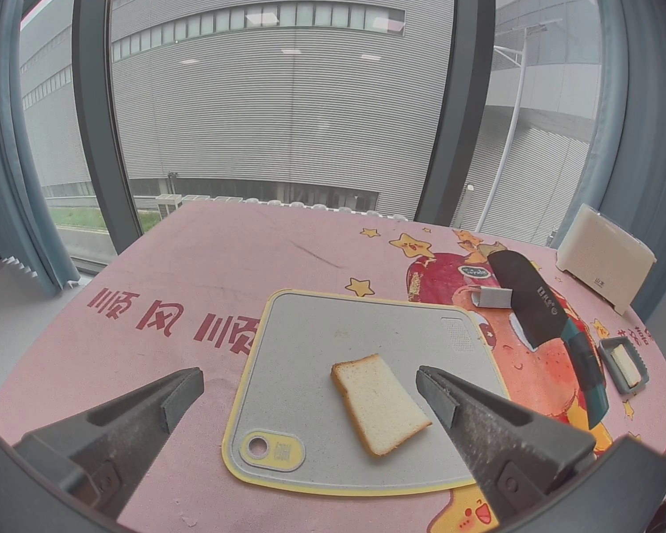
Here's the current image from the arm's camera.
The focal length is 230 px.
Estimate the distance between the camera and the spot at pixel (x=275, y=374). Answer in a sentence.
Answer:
Looking through the camera, the spot at pixel (x=275, y=374) is about 191mm away.
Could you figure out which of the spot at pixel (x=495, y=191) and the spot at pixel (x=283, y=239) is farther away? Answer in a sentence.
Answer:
Of the two, the spot at pixel (x=495, y=191) and the spot at pixel (x=283, y=239), the farther is the spot at pixel (x=495, y=191).
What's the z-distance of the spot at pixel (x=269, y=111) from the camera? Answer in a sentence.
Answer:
The camera depth at the spot at pixel (x=269, y=111) is 663mm.
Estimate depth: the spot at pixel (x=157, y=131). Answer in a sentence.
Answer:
Relative to the camera, the spot at pixel (x=157, y=131) sits at a depth of 678mm.
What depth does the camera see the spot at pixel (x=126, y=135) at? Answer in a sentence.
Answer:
The camera is separated from the spot at pixel (x=126, y=135) by 681mm.
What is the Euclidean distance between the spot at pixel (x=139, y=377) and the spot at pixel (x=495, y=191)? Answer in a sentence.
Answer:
The straight-line distance between the spot at pixel (x=139, y=377) and the spot at pixel (x=495, y=191) is 1083mm.
